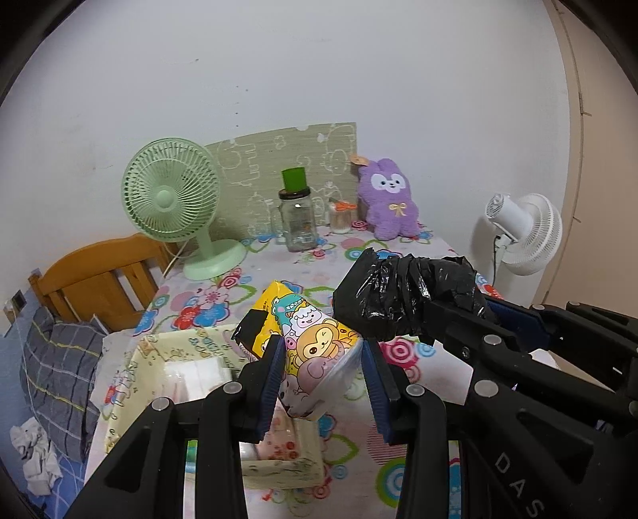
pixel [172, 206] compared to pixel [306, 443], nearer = pixel [306, 443]
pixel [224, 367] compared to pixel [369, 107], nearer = pixel [224, 367]
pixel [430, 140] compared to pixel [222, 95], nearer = pixel [222, 95]
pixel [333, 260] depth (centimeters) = 52
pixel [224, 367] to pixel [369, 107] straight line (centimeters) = 65
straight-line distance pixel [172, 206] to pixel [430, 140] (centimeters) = 68
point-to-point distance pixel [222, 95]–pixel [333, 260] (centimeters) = 50
